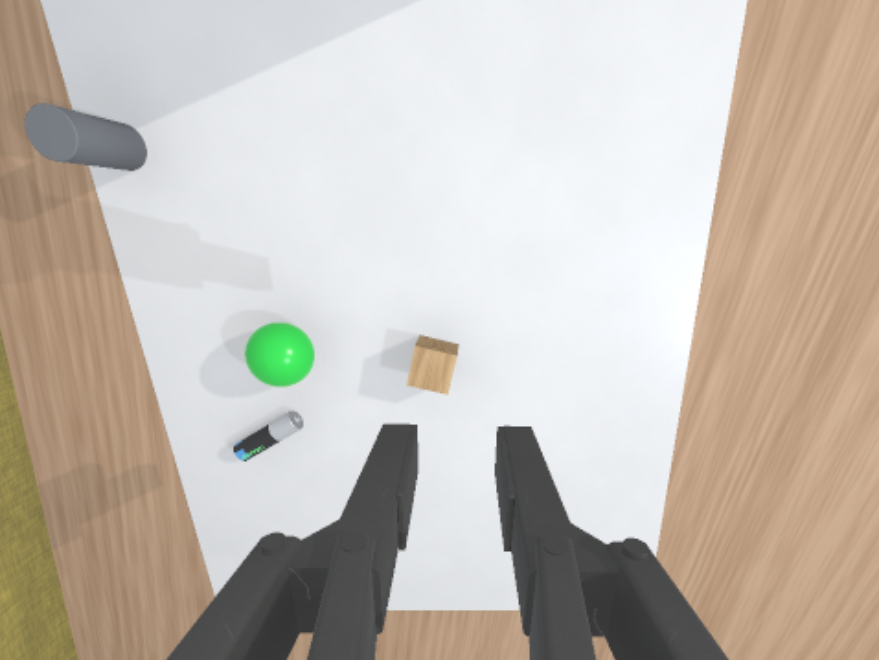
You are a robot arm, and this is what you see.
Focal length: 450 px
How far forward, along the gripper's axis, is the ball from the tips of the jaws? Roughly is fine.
The ball: 12 centimeters.
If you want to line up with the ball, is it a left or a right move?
Left, I think.
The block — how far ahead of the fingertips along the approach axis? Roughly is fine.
About 13 centimeters.
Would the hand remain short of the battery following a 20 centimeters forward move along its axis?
no
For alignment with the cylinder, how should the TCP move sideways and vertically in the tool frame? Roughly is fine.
Needs 18 centimeters to the left and 10 centimeters up to point at the cylinder.
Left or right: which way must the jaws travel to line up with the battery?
Left, I think.
